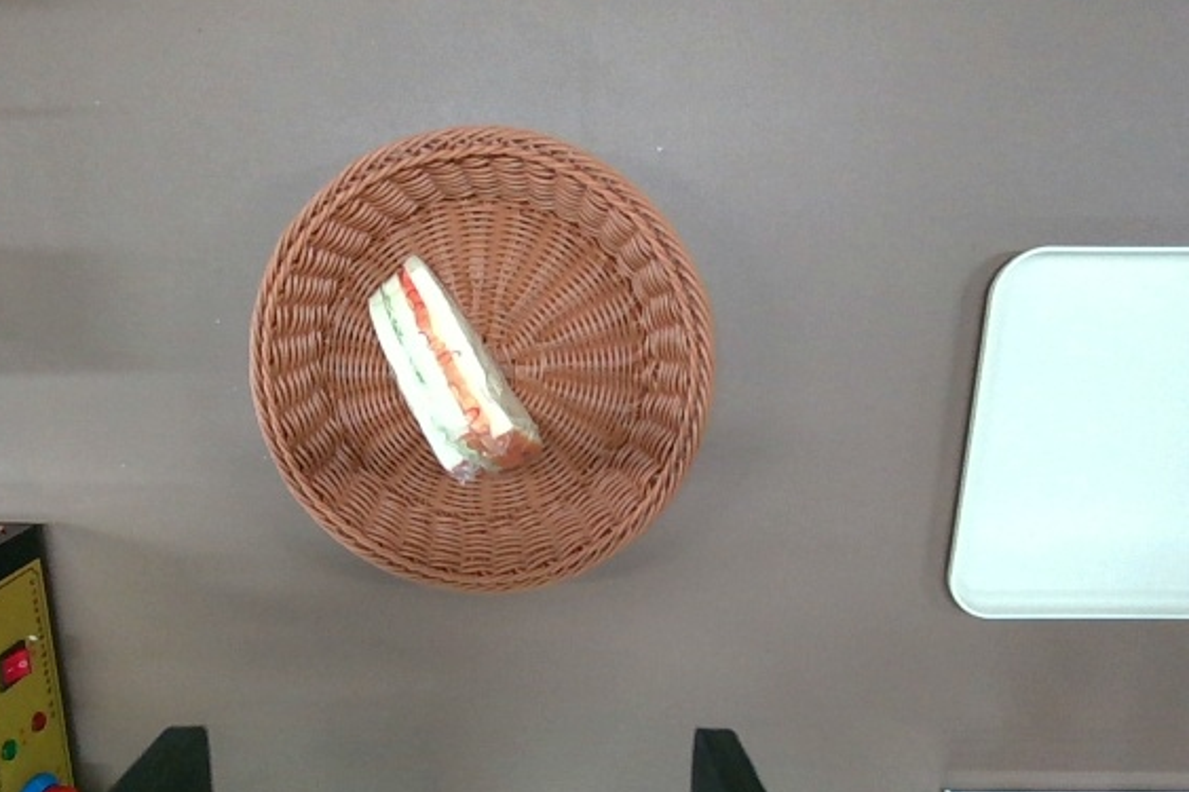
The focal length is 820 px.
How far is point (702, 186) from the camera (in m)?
0.54
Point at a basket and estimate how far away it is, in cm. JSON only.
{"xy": [640, 235], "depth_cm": 50.8}
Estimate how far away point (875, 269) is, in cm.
55.2
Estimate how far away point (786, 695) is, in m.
0.63
